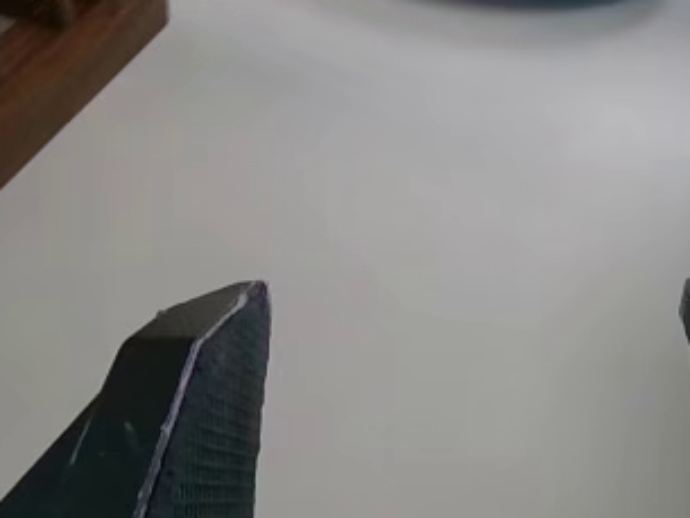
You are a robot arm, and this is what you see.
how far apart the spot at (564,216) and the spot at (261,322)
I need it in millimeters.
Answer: Roughly 166 mm in a straight line.
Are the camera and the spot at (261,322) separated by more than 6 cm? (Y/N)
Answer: Y.
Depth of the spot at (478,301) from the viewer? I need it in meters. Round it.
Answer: Somewhere near 0.22 m.
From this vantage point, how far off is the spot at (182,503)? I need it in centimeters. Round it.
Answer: Close to 7 cm.
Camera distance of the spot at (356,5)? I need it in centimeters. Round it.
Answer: The camera is 33 cm from the spot at (356,5).
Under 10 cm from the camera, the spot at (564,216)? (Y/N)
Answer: N.
